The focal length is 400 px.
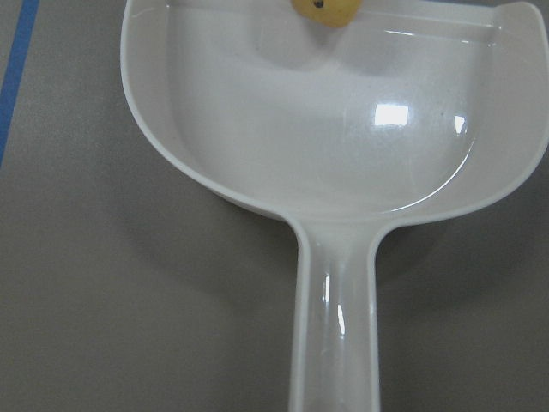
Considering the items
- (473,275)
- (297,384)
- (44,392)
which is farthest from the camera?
(473,275)

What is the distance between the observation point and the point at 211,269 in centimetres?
22.0

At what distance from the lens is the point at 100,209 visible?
0.224 m

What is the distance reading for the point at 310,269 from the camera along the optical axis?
0.544 ft

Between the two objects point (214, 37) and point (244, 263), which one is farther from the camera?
point (214, 37)

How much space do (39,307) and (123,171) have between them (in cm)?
8.5

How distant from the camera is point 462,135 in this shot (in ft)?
0.788

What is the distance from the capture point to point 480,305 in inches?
8.81

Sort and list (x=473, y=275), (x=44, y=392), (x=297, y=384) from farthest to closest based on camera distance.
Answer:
1. (x=473, y=275)
2. (x=44, y=392)
3. (x=297, y=384)

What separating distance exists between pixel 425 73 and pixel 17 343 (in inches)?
10.97

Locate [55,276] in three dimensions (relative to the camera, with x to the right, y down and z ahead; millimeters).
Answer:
(-119, 37, 215)

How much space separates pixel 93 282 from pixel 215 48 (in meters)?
0.154

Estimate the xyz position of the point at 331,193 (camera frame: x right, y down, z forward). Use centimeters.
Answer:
(3.3, -0.8, 22.9)

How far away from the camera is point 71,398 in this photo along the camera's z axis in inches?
8.01

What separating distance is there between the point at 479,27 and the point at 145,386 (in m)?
0.289

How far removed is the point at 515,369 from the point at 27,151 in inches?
11.79

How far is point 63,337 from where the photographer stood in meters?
0.209

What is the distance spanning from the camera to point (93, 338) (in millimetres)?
210

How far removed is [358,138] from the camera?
0.778ft

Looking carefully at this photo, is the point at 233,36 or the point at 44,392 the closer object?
the point at 44,392

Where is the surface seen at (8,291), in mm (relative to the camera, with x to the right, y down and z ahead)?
(-143, 45, 212)

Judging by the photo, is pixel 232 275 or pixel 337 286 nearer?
pixel 337 286

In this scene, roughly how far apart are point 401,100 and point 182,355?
194 millimetres
